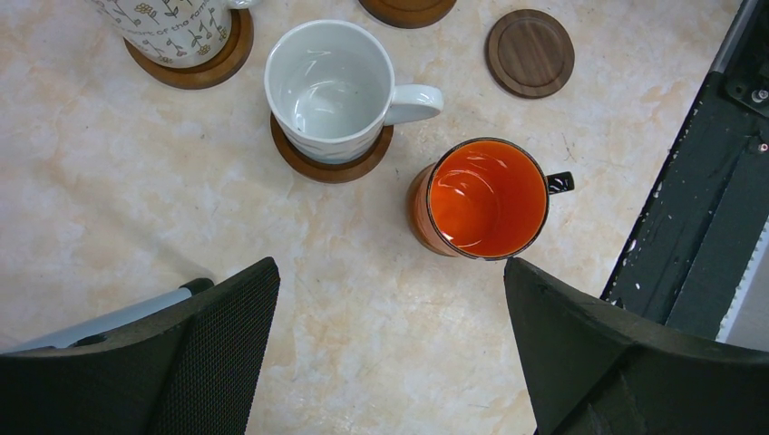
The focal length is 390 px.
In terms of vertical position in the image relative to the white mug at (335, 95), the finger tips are further down.
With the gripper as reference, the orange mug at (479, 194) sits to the right.
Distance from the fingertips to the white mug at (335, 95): 9.6 in.
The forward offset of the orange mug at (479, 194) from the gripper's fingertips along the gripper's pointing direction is 6.6 in.
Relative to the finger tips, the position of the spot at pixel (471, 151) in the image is higher.
